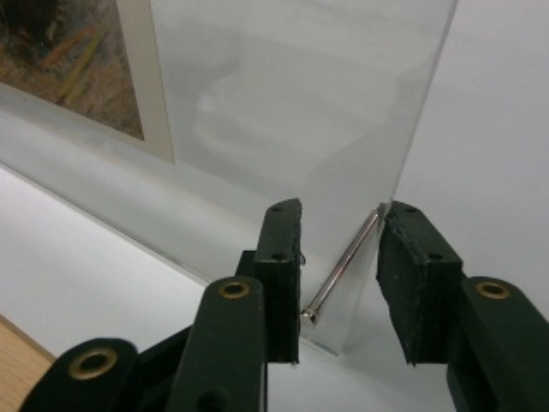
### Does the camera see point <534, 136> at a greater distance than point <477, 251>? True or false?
true

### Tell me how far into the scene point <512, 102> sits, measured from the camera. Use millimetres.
Somewhere near 210 millimeters.

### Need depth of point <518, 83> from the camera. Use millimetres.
Roughly 220 millimeters from the viewpoint.

